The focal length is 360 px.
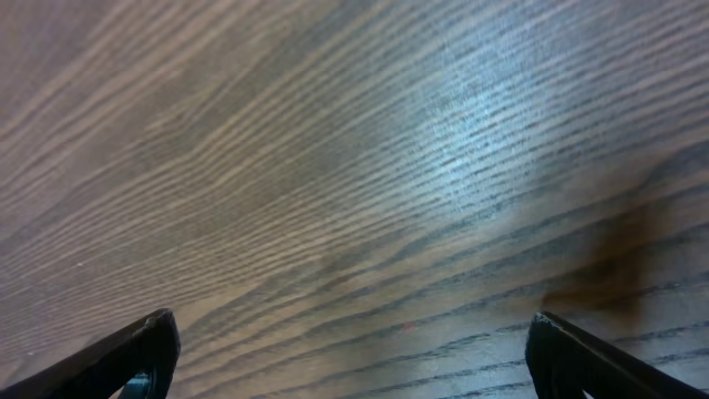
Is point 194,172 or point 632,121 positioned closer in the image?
point 632,121

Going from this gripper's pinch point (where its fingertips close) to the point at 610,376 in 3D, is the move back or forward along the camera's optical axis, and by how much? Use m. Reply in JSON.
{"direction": "back", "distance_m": 0.029}

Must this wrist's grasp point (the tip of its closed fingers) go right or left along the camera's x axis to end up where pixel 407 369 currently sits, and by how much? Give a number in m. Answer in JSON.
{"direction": "right", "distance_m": 0.022}

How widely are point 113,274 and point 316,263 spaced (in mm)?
145

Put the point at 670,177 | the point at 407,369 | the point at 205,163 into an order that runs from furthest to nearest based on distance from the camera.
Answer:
the point at 205,163 → the point at 407,369 → the point at 670,177

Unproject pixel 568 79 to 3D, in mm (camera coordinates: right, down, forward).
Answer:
(64, -35, 105)

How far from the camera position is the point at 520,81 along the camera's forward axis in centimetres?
11.0

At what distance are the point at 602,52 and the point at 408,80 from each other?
5.7cm

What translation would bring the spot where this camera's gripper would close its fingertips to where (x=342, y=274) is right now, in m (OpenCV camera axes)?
(-0.003, -0.004, 0.050)

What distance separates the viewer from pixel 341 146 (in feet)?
0.458

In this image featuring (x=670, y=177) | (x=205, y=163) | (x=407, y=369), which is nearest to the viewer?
(x=670, y=177)

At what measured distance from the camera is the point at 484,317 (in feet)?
0.400

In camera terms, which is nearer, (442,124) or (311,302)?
(442,124)

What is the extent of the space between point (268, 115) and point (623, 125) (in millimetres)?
125

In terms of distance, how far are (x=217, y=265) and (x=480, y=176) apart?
5.05 inches

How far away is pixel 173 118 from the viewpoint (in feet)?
0.587

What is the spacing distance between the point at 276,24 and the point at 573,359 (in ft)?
0.490

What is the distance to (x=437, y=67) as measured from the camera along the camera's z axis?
0.396ft

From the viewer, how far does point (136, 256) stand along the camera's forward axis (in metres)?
0.203

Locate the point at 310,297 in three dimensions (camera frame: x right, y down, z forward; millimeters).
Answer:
(-17, 42, 153)

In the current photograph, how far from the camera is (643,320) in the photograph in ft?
0.336

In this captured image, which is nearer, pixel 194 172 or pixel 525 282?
pixel 525 282

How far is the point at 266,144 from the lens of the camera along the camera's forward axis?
0.509 ft

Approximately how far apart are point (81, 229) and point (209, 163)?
12.2 centimetres

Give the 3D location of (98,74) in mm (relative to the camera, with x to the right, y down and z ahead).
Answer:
(-144, -70, 203)

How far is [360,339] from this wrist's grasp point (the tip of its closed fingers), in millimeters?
54

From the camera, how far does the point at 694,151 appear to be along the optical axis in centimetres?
9.4
